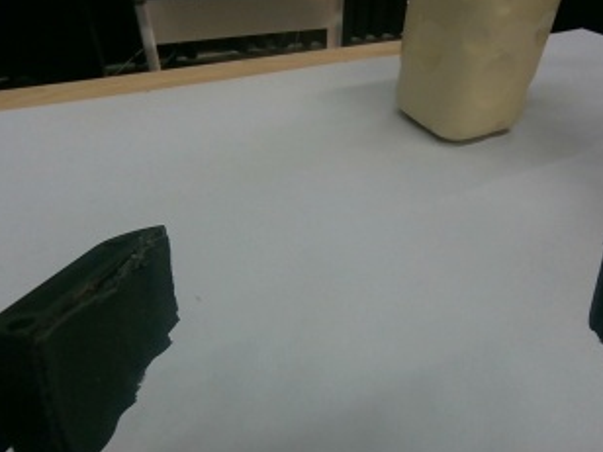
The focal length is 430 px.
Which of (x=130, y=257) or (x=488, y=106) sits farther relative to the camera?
(x=488, y=106)

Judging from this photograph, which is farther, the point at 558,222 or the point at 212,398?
the point at 558,222

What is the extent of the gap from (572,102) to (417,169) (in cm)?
21.3

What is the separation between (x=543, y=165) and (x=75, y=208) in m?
0.310

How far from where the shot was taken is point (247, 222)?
24.6 cm

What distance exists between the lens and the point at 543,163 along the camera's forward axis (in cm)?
29.7

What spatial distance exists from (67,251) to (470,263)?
209 millimetres

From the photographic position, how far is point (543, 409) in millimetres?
158

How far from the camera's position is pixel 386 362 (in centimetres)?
17.6

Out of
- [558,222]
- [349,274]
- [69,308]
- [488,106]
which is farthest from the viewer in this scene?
[488,106]

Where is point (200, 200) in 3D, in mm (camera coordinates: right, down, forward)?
(-59, -15, 261)

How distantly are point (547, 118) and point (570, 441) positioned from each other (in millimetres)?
294

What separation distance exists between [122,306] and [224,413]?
105 millimetres

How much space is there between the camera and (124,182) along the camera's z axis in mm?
274

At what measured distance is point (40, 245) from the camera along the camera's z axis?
231mm

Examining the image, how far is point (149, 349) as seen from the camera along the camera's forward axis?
0.081 meters

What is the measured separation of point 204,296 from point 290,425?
0.075 m

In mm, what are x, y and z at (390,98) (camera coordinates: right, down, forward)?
(81, -114, 377)

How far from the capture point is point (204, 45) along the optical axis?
2031mm

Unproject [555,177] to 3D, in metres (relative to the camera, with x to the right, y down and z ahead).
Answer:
(0.179, -0.035, 0.283)

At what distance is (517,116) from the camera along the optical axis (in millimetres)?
324

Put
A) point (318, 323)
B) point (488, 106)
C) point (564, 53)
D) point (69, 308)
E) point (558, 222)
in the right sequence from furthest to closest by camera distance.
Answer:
point (564, 53)
point (488, 106)
point (558, 222)
point (318, 323)
point (69, 308)
